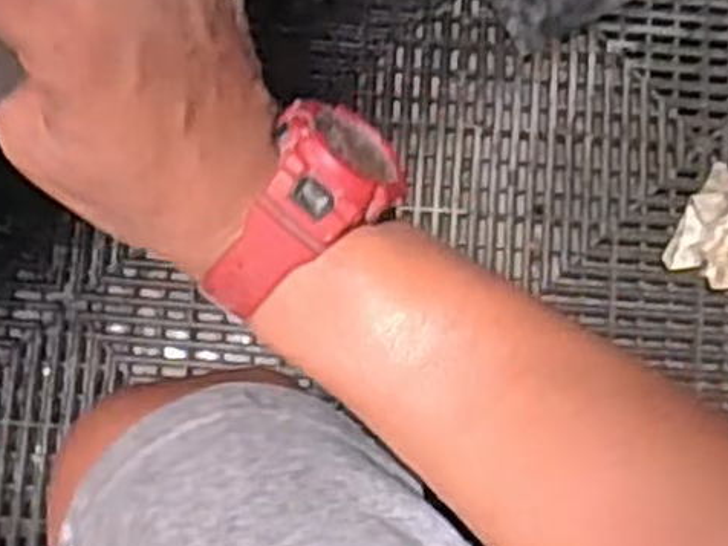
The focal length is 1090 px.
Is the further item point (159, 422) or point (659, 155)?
point (659, 155)

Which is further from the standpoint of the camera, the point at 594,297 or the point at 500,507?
the point at 594,297

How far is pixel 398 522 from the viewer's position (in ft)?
1.44

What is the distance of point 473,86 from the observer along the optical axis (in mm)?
770

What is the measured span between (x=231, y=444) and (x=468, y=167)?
389mm

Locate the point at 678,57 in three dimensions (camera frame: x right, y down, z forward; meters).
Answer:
(0.225, -0.154, 0.778)

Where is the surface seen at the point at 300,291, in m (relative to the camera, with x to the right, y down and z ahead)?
(-0.022, 0.006, 0.375)

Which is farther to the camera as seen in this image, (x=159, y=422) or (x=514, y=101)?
(x=514, y=101)

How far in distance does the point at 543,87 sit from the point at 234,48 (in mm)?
441

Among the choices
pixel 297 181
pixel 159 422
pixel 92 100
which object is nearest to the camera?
pixel 92 100

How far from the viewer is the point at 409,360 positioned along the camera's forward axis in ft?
1.19

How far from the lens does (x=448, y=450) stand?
13.98 inches

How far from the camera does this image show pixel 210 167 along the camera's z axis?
362mm

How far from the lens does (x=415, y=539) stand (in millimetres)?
443

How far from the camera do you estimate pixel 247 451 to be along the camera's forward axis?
424 millimetres

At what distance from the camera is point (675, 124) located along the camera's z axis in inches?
30.38

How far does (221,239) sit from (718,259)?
0.48m

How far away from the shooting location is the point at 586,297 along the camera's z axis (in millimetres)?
755

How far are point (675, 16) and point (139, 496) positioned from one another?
0.55 meters

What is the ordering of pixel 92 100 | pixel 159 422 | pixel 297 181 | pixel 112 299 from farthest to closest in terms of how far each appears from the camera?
1. pixel 112 299
2. pixel 159 422
3. pixel 297 181
4. pixel 92 100

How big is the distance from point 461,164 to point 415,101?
5.5cm

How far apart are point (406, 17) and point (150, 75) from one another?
46.4cm

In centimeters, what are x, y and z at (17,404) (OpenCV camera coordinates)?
(-23.0, 8.7, 72.2)
